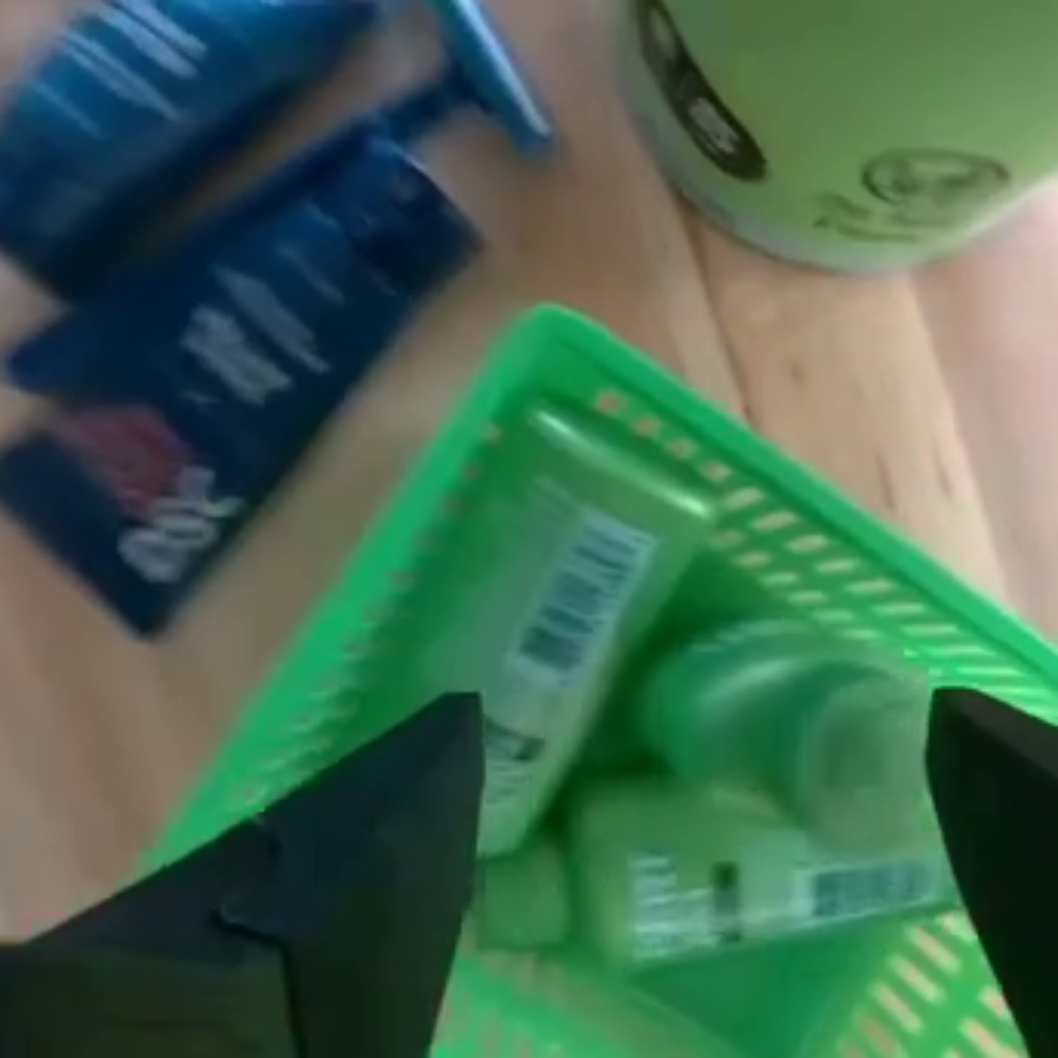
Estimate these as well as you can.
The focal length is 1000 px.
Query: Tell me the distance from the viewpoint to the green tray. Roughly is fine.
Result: 8 inches
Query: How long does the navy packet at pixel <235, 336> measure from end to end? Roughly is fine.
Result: 4 inches
